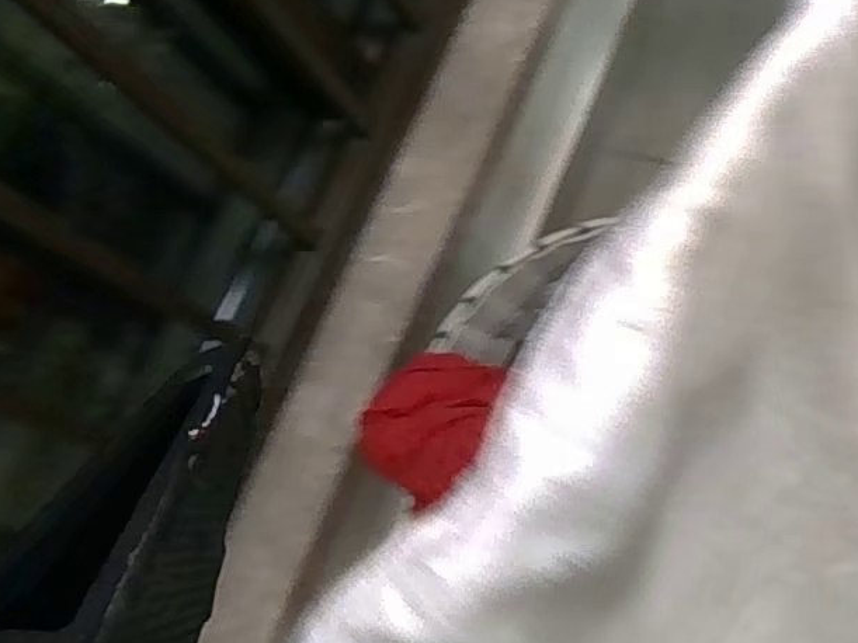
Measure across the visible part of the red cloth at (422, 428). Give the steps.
Actual size: about 12.6 cm
Edges: (385, 477), (474, 362)
Apparent size = sqrt((474 - 385)^2 + (477 - 362)^2) = 145 px
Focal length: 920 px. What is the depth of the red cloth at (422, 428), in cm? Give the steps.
Distance = focal length * actual size / apparent size = 920 * 12.6 / 145 = 79.9 cm
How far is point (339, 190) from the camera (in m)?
0.932
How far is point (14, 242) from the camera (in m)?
0.691
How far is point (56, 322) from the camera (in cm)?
75.0
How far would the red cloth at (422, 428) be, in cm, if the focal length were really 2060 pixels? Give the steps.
Distance = focal length * actual size / apparent size = 2060 * 12.6 / 145 = 179.0 cm
